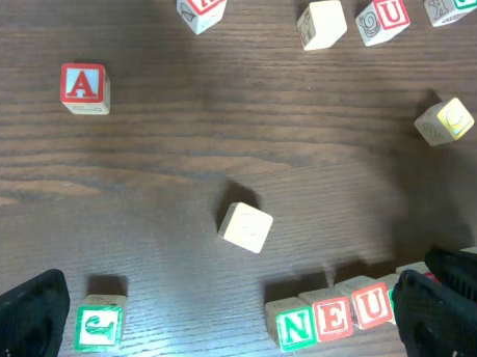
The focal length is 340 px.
(1) How distant is the plain-faced cube @ 321,24 from the block @ 247,221 (centimetres)?
Solution: 18.0 centimetres
(2) Edge to edge, how wide is the plain-faced cube @ 321,24 (centimetres)?
Solution: 3.9 centimetres
(3) How wide is the block @ 247,221 from the gripper's point of view (centimetres)?
Solution: 3.5 centimetres
